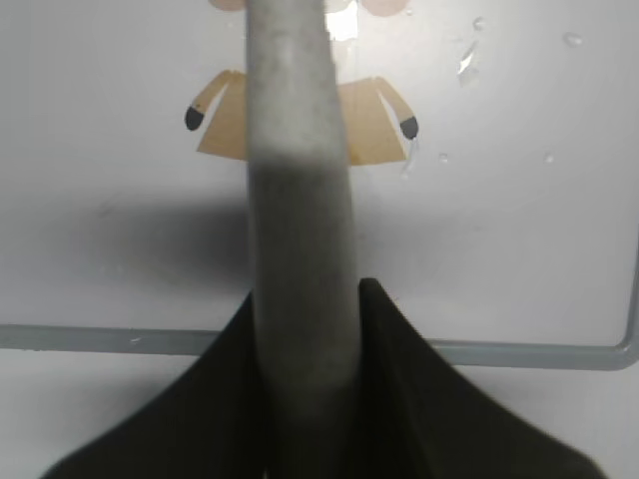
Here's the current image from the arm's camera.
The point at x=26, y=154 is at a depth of 14.9 cm.
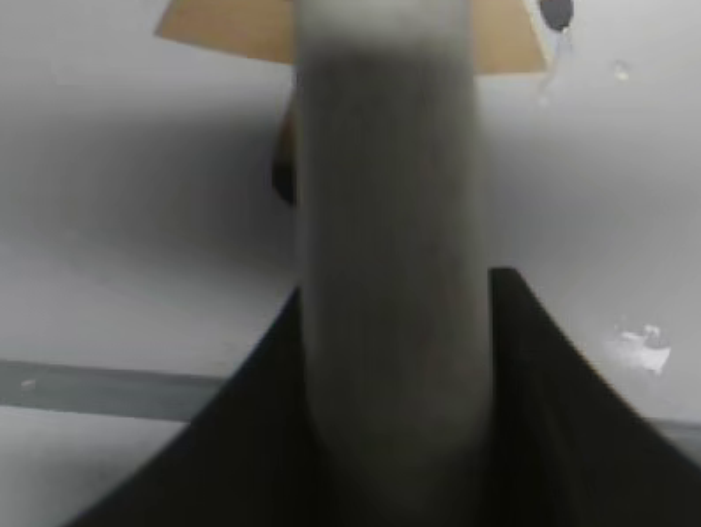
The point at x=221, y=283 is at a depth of 14.9 cm.
